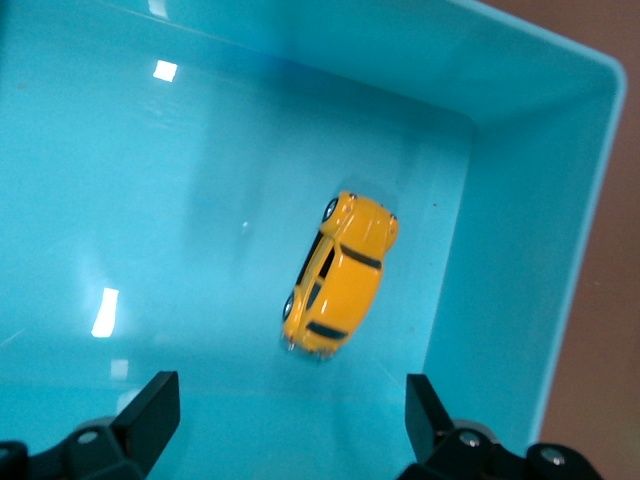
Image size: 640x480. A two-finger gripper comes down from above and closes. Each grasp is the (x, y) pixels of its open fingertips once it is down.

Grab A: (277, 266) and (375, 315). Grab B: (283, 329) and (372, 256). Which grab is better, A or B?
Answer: A

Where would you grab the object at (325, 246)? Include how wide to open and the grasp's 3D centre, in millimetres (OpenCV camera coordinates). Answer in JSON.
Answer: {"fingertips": [[280, 252], [386, 299]], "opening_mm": 84, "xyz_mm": [9, 24, 266]}

